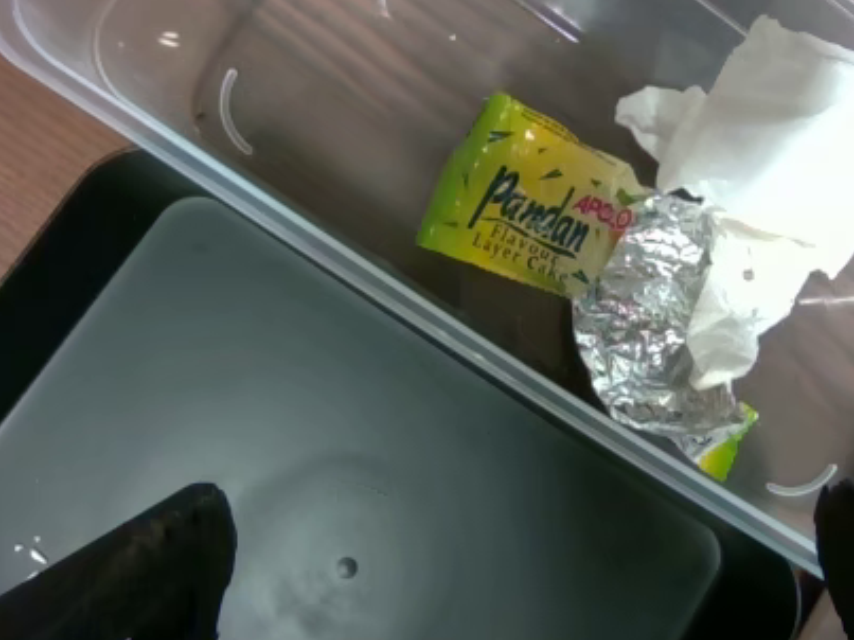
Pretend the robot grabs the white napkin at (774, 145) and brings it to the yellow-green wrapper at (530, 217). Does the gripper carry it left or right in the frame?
left
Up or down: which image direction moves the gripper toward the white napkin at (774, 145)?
up
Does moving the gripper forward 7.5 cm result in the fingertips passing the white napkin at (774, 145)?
no
